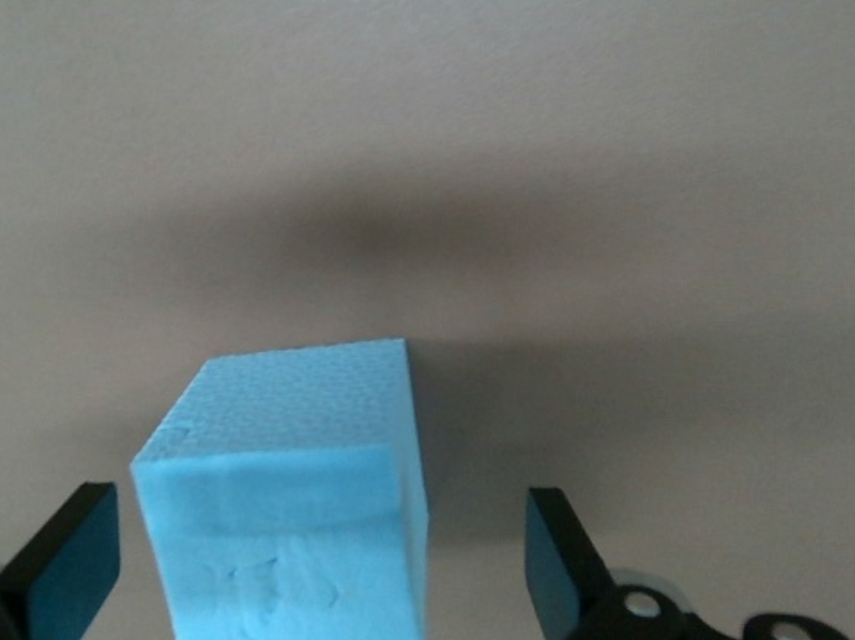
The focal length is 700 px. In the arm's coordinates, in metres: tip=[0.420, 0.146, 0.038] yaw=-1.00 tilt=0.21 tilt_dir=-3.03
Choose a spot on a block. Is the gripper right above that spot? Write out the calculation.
Block: at (294, 508)
Going straight down, the gripper lands at: (325, 500)
Gap right in the image ~ -0.002 m
Gap up in the image ~ 0.016 m
Image right, in the arm's axes = (cos(yaw), sin(yaw)) = (cos(-1.00), sin(-1.00)) = (0.540, -0.841)
Image up, in the arm's axes = (-sin(yaw), cos(yaw)) = (0.841, 0.540)
Move = gap right * image right + gap up * image up = -0.002 * (0.540, -0.841) + 0.016 * (0.841, 0.540) = (0.012, 0.010) m
New position = tip + move = (0.420, 0.146) + (0.012, 0.010) = (0.432, 0.156) m
Length of the move = sqrt(0.012**2 + 0.010**2) = 0.016 m
Lined up (within 0.02 m)? 0.016 < 0.02, so yes
